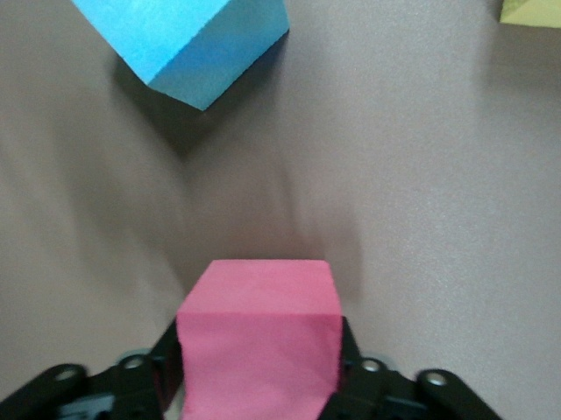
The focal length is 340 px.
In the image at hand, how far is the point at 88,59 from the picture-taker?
0.582 ft

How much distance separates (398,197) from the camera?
166 mm

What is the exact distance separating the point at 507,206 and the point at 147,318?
0.199 m

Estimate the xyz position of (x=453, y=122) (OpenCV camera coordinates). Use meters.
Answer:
(0.079, -0.043, 0.157)

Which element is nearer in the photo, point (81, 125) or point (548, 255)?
point (548, 255)

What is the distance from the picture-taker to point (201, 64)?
0.130m

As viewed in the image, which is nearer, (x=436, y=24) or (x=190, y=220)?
(x=436, y=24)

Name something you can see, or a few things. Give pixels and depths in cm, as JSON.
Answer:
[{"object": "red block", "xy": [260, 325], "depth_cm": 12.0}]

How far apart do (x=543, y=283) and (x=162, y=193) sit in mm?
197

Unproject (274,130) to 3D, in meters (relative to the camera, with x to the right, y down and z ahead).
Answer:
(-0.004, -0.041, 0.170)

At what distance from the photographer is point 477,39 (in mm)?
150

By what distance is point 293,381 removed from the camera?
4.84 inches

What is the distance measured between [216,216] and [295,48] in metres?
0.093

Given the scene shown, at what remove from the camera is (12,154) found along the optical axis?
0.631 feet

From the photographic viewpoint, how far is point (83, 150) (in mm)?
186

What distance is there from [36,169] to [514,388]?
28.4 cm

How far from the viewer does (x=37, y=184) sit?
19.3 cm
